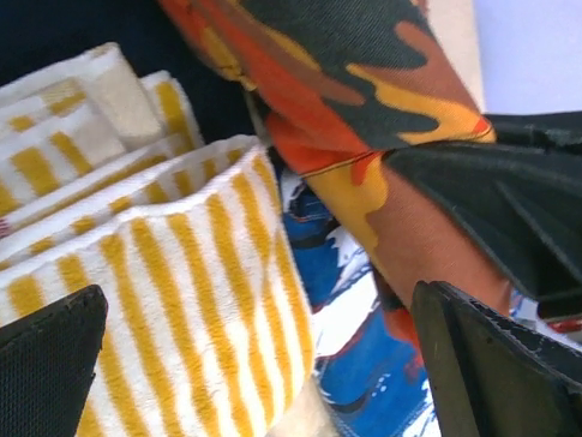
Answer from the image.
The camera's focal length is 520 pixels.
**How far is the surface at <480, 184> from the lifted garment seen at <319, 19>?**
My estimate is 8 centimetres.

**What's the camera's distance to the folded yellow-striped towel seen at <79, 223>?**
Its depth is about 18 centimetres.

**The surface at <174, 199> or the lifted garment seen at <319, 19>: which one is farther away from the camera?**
It would be the surface at <174, 199>.

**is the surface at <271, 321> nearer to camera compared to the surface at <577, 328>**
nope

